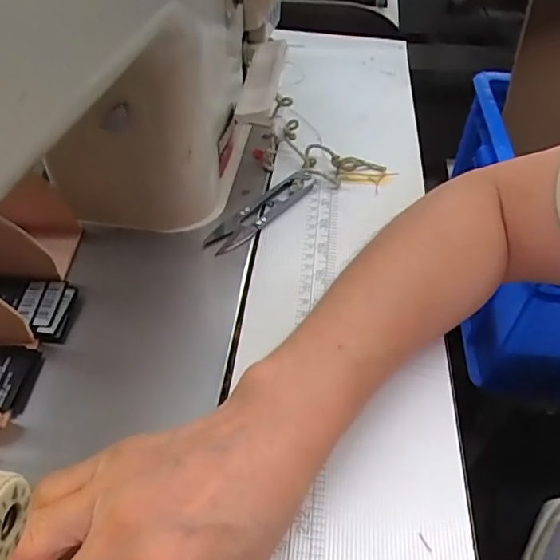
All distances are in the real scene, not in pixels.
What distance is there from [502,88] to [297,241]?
458 millimetres

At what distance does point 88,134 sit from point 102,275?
8.5 cm

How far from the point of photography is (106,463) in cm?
19.9

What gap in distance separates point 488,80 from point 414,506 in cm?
58.2

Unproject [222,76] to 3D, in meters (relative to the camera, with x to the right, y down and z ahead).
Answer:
(-0.047, -0.167, 0.426)

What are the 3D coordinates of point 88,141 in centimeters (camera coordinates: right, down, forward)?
(-11.4, -8.3, 31.0)

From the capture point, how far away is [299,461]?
8.08 inches

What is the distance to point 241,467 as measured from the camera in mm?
195

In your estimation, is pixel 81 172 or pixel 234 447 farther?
pixel 81 172

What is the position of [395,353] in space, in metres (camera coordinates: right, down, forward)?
(0.056, 0.036, 0.250)

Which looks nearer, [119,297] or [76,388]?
[76,388]

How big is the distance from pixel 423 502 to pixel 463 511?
0.057 feet

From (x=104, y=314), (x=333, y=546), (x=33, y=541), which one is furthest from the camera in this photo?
(x=104, y=314)

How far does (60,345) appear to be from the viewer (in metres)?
0.286

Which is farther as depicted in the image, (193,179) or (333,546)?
(193,179)

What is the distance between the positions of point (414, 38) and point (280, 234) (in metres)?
1.991

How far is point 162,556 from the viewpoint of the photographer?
165 mm

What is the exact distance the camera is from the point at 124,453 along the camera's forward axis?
0.202 m

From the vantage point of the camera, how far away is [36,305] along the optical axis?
11.67 inches

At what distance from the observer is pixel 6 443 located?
25.1cm

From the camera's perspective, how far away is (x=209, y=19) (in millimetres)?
379

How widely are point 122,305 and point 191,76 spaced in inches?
5.58

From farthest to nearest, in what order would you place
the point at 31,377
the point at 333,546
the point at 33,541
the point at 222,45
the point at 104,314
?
the point at 222,45 > the point at 104,314 > the point at 31,377 > the point at 333,546 > the point at 33,541
